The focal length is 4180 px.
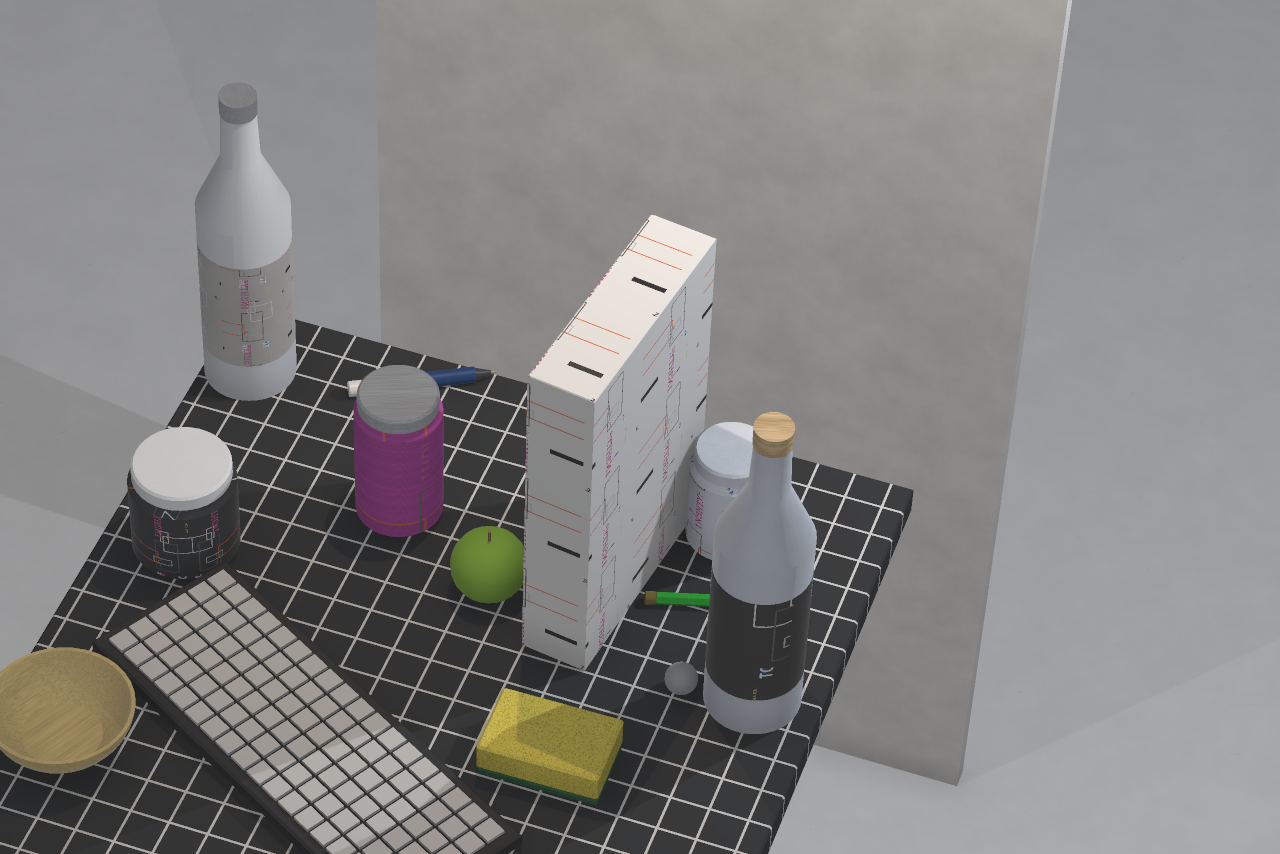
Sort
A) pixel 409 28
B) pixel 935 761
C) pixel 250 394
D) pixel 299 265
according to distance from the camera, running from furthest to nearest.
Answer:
pixel 299 265 → pixel 935 761 → pixel 409 28 → pixel 250 394

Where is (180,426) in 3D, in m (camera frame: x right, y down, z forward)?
(-0.374, 0.000, 3.403)

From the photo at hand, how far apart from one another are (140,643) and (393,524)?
22.8 cm

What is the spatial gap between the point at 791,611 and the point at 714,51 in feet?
2.186

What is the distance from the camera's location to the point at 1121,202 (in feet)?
15.588

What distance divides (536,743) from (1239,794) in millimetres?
1226

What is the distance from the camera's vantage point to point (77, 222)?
183.90 inches

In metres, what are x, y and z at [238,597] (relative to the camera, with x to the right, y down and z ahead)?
(-0.313, 0.133, 3.255)

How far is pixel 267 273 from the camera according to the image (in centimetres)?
332.8

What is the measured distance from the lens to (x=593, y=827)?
3.132 m

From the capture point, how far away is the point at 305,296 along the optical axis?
4602 mm

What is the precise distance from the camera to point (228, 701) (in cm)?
318.2

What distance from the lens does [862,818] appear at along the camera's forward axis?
4.124 meters

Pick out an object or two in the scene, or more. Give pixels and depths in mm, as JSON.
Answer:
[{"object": "bottle", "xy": [760, 592], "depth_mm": 3081}, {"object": "ball", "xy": [681, 678], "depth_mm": 3206}]

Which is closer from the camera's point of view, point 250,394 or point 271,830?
point 271,830

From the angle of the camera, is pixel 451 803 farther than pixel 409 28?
No

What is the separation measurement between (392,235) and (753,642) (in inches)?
34.98

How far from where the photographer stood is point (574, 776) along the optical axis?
123.18 inches
